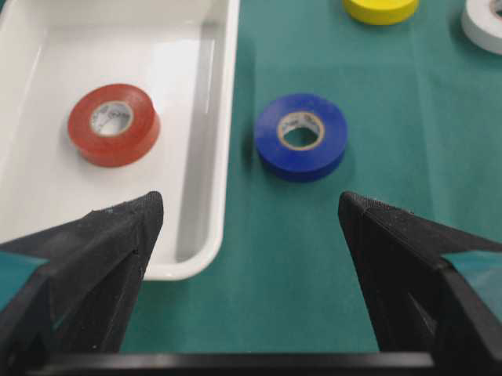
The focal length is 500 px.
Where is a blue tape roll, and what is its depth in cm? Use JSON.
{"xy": [309, 164], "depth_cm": 38.6}
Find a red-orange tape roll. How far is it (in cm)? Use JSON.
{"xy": [114, 123], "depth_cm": 43.6}
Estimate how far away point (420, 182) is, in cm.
38.9
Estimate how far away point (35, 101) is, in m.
0.465
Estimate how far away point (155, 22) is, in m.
0.496
